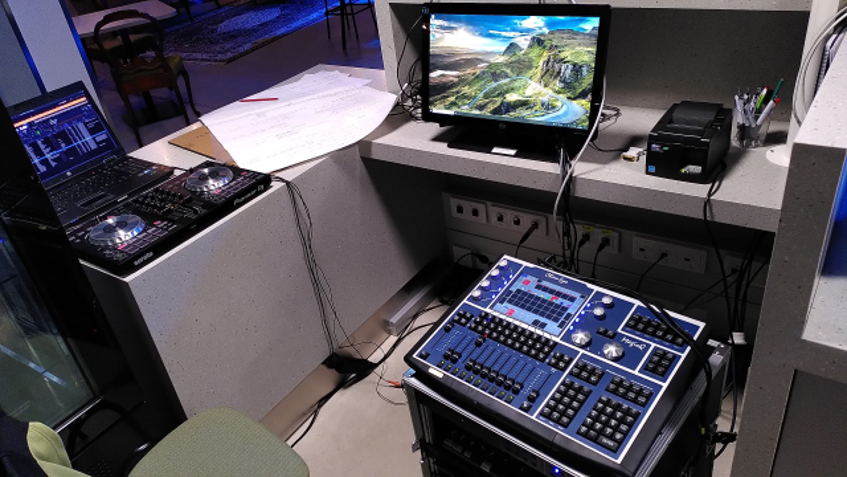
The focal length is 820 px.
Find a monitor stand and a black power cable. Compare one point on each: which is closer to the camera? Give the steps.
Monitor stand: at (507, 143), depth ≈ 203.3 cm
Black power cable: at (364, 375), depth ≈ 245.7 cm
Compare the depths: 203.3 < 245.7
Closer to the camera: monitor stand
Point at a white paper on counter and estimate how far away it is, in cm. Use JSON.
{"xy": [302, 127], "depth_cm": 219.4}
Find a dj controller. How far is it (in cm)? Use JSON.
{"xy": [163, 215], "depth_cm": 185.7}
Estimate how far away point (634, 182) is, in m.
1.797
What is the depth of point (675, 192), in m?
1.737
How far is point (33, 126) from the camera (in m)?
1.898
